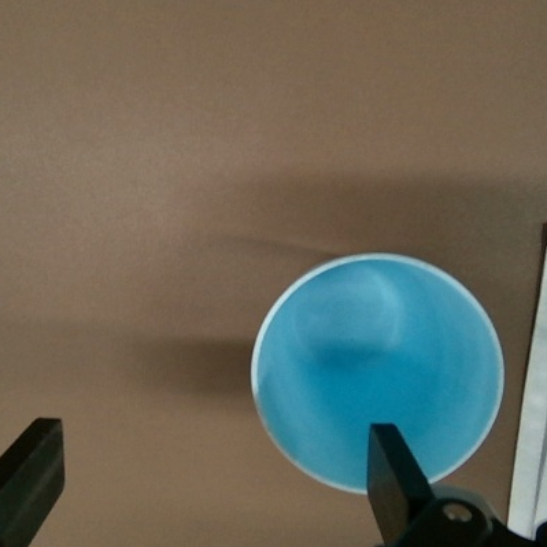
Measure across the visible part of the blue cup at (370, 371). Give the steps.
Actual size ~ 7.8 cm
Edges: (252, 390), (500, 352)
Size in pixels = sqrt((500 - 252)**2 + (390 - 352)**2) = 251 px
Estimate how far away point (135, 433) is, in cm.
25.7
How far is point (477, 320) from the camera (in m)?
0.17
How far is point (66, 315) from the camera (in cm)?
25.4
